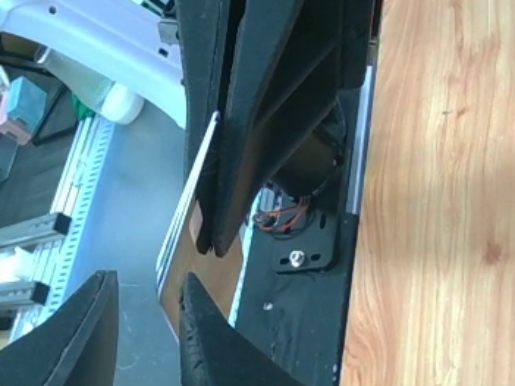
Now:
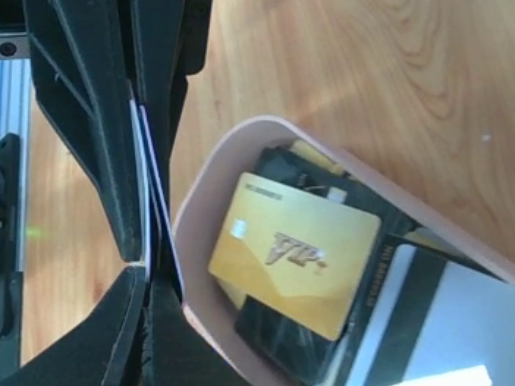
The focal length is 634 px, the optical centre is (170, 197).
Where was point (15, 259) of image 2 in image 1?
[346, 201]
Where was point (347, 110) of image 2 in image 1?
out of view
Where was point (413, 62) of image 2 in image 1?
out of view
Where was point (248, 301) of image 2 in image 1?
out of view
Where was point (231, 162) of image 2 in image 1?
out of view
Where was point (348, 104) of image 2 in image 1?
out of view
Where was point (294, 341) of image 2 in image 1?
out of view
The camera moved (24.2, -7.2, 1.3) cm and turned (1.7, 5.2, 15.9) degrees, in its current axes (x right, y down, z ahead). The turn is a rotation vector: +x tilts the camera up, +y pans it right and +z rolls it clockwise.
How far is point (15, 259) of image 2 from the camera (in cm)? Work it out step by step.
Same point in image 1: (346, 201)
Lens distortion: small
Corrected for the turn = (346, 201) rotated by (-1.7, -5.2, -15.9) degrees = (283, 180)
Parallax in x = 283 - 15 = 268 px
Pixels from centre = 283 - 170 = 113 px
Depth = (focal length * move right - pixels from centre * move ahead) / parallax = (634 * 24.2 - 113 * 1.3) / 268 = (15342.8 - 146.9) / 268 = 15195.9 / 268 = 56.7 cm
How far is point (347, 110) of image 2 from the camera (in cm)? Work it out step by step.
Same point in image 1: out of view, so can't triangulate
Depth by eye ~ 31.0 cm
